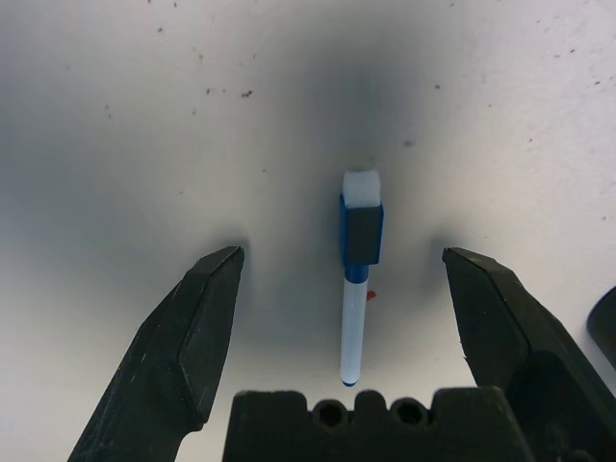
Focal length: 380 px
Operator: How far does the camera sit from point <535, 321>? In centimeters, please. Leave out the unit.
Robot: 8.1
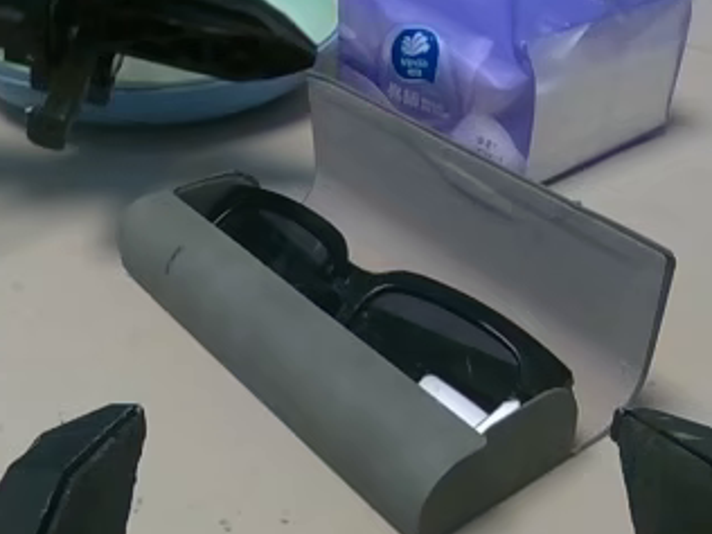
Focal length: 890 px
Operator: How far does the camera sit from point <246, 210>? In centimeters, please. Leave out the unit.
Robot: 28.7
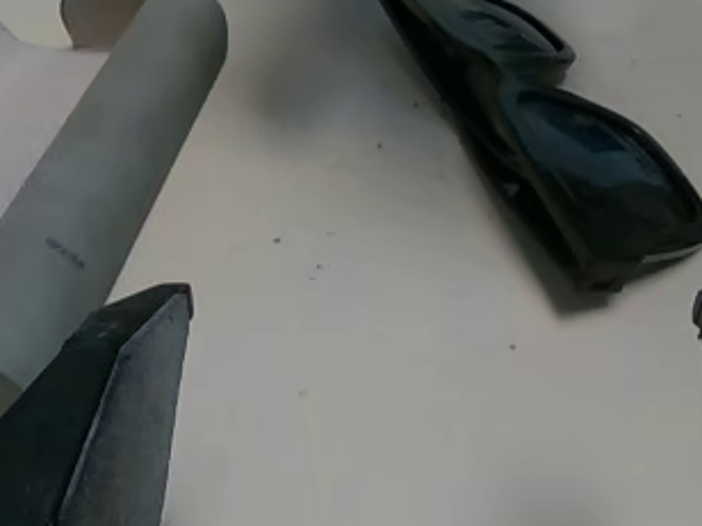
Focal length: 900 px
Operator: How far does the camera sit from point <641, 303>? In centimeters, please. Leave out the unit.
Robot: 20.0
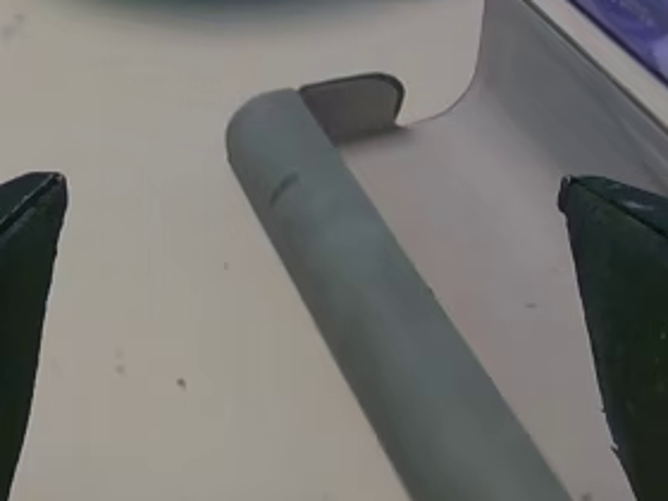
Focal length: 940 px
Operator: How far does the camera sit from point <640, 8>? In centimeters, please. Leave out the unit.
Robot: 31.2
